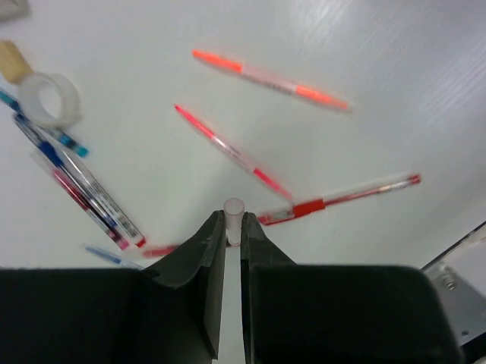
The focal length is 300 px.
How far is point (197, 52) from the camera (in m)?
0.250
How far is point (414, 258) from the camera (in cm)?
28.6
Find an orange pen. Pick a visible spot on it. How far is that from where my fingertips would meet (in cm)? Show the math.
Where the fingertips would meet: pixel (233, 218), depth ≈ 14.9 cm
Orange pen: pixel (274, 81), depth ≈ 24.8 cm
Forward = object depth - fingertip depth = 24.8 - 14.9 = 9.9 cm
Right of the fingertips ≈ 3.0 cm
Down from the fingertips ≈ -10.4 cm
Straight-line distance = sqrt(forward^2 + right^2 + down^2) = sqrt(9.9^2 + 3.0^2 + (-10.4)^2) = 14.7 cm
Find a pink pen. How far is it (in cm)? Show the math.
Position in the image: (244, 161)
Edge pixels: (175, 109), (293, 199)
Span in pixels = sqrt((293 - 175)^2 + (199 - 109)^2) = 148 px
Actual span ≈ 13.8 cm
Distance = focal length * actual span / span in pixels = 300 * 13.8 / 148 = 28.0 cm
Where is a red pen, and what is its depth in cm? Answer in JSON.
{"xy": [270, 218], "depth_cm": 29.1}
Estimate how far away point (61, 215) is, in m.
0.336
